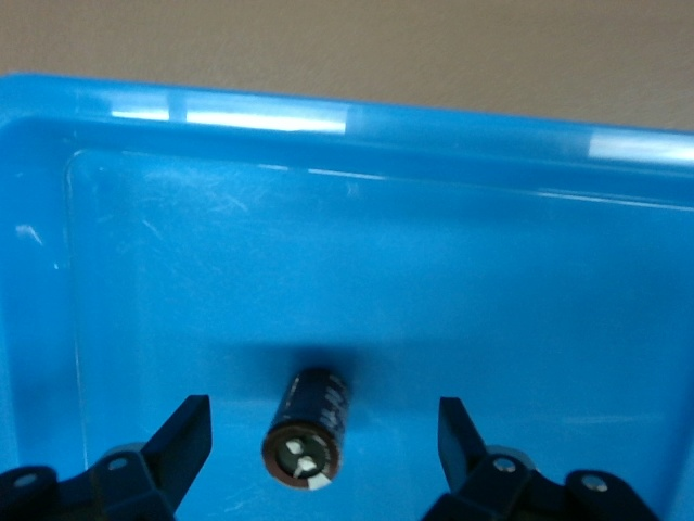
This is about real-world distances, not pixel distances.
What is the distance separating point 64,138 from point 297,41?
9.6 centimetres

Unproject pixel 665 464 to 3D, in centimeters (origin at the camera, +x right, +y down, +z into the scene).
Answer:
(14.3, 9.0, 19.0)

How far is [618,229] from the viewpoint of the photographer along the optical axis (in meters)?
0.17

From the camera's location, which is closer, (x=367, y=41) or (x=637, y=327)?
(x=367, y=41)

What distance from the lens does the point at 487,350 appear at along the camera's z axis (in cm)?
18.2

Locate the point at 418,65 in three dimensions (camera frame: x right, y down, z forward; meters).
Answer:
(0.025, -0.075, 0.157)

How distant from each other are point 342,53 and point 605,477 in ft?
0.51

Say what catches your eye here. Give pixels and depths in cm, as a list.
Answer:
- blue tray (455,250): 17.3 cm
- capacitor (309,429): 15.1 cm

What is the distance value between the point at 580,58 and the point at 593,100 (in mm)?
16

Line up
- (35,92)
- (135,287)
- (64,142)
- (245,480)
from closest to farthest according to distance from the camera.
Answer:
(35,92) < (64,142) < (135,287) < (245,480)

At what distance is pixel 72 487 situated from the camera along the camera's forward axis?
105mm

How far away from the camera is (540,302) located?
6.92 inches

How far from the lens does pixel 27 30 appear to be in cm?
16.1

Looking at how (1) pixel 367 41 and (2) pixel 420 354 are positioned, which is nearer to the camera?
(1) pixel 367 41

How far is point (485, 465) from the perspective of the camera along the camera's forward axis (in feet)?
0.35

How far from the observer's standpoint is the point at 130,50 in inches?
6.34

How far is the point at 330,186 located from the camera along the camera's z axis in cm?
17.0

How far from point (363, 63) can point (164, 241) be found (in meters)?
0.11
